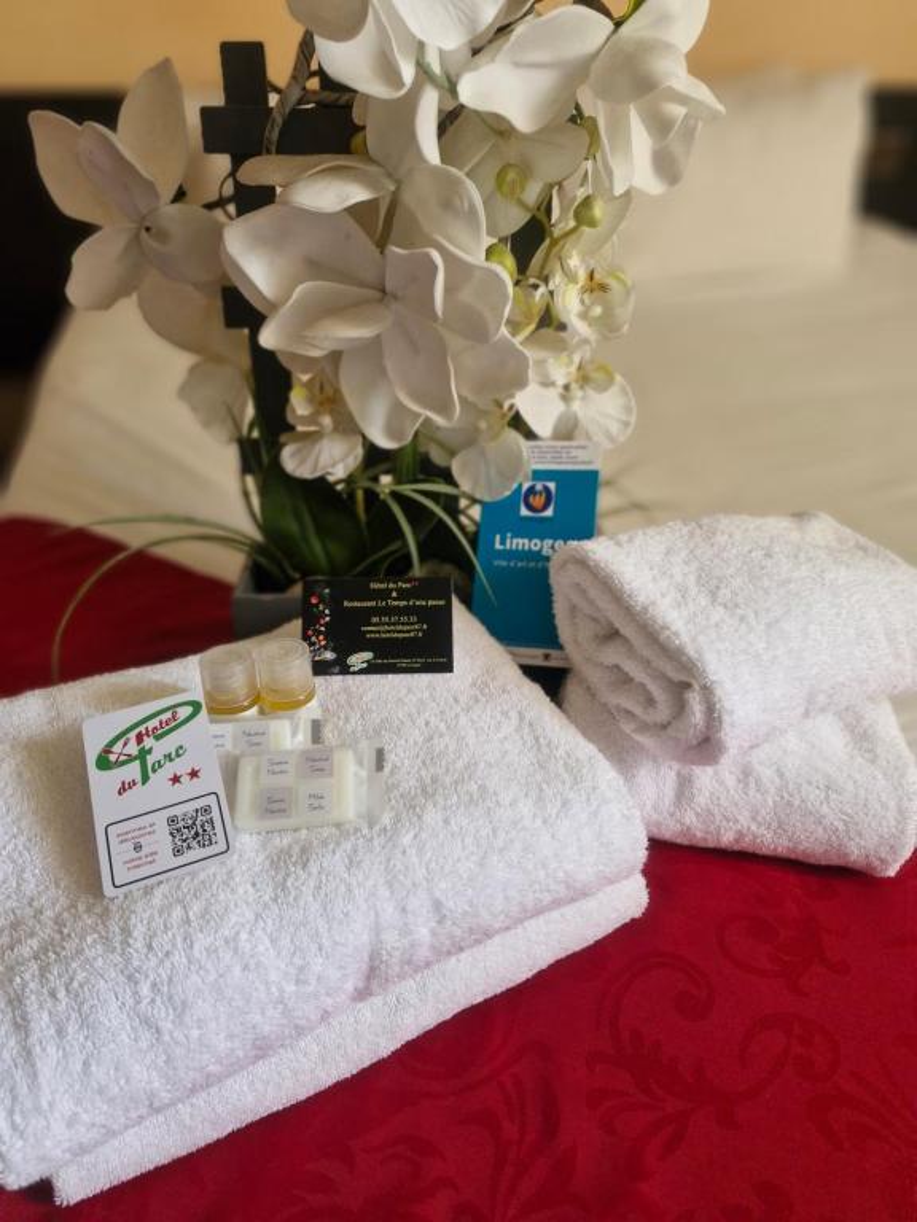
Looking at the picture, what's the actual width of the small amber bottle at <285, 675>?
Options: 6.2 centimetres | 2.9 centimetres
=> 2.9 centimetres
Along the viewing direction, how far away is the folded white towel at <351, 1039>?
Options: 109.9 centimetres | 44.1 centimetres | 173.4 centimetres | 69.6 centimetres
=> 69.6 centimetres
How far is the white pillow at <761, 183> away from the black business card at <378, 624>?
Options: 114.6 centimetres | 243.3 centimetres
=> 114.6 centimetres
Nearer to camera: the small amber bottle at <285, 675>, or the blue brochure?
Options: the small amber bottle | the blue brochure
=> the small amber bottle
